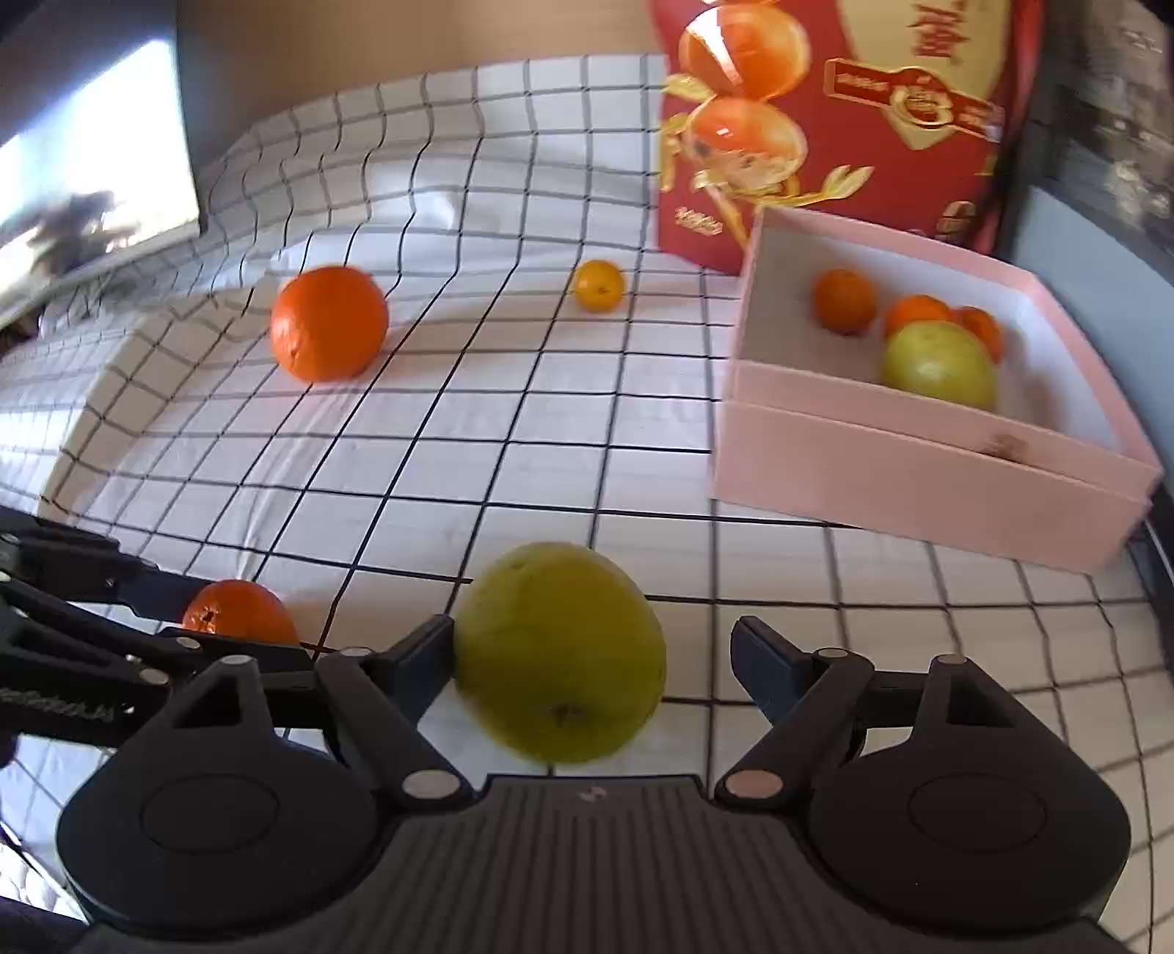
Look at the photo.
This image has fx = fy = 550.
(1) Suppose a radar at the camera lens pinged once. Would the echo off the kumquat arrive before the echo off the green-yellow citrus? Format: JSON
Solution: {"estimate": "no"}
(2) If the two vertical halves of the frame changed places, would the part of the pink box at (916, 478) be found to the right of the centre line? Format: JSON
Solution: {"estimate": "no"}
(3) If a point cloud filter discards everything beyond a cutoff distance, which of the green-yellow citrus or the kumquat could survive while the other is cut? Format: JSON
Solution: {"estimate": "the green-yellow citrus"}
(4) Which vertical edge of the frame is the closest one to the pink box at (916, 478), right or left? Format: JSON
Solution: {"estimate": "right"}
